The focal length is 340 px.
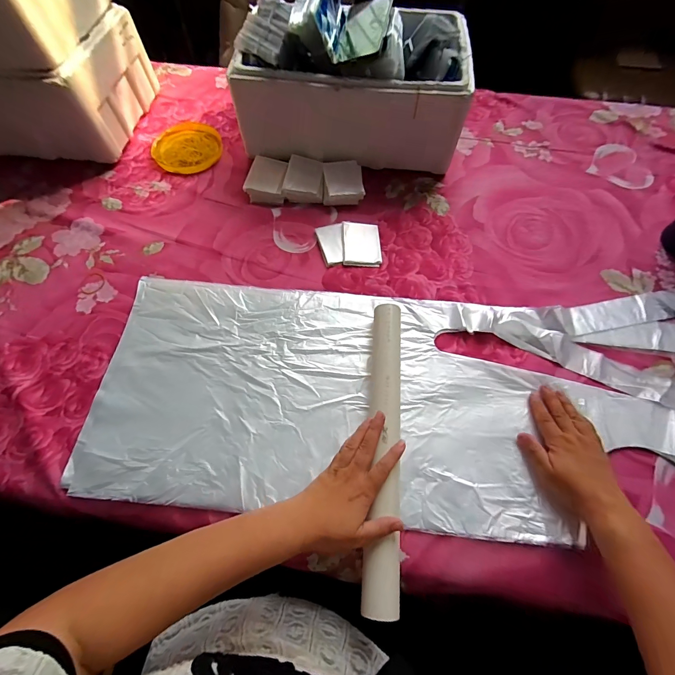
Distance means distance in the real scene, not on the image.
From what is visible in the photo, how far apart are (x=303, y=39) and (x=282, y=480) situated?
24.76 inches

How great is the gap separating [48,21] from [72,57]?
43 millimetres

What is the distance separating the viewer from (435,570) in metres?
0.382

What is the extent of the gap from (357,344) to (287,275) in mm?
170

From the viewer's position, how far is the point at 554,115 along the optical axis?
70.9 centimetres

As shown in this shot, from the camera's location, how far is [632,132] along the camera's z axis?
671mm

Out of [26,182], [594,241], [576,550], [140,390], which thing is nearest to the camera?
[576,550]

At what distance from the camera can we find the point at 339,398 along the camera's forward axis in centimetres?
46.5

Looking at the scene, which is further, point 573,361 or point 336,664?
point 573,361

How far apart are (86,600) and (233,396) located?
24.8 centimetres

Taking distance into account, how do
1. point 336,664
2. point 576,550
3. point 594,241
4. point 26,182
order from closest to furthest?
point 336,664, point 576,550, point 594,241, point 26,182

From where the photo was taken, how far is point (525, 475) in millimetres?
415

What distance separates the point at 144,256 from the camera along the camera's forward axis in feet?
1.853

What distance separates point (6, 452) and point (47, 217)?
0.408 m

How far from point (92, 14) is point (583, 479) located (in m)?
0.990

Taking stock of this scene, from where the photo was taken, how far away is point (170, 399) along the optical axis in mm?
463

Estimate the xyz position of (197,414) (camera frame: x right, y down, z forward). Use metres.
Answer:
(-0.188, 0.104, 0.456)

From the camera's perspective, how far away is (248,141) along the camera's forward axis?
2.026 ft

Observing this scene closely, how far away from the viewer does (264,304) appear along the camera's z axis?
0.523 m

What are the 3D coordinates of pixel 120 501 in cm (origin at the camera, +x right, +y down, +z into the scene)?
(-26.4, 20.0, 41.3)

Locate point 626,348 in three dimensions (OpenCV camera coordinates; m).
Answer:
(0.414, 0.016, 0.486)

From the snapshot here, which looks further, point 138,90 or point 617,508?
point 138,90

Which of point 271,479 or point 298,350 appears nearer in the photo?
point 271,479
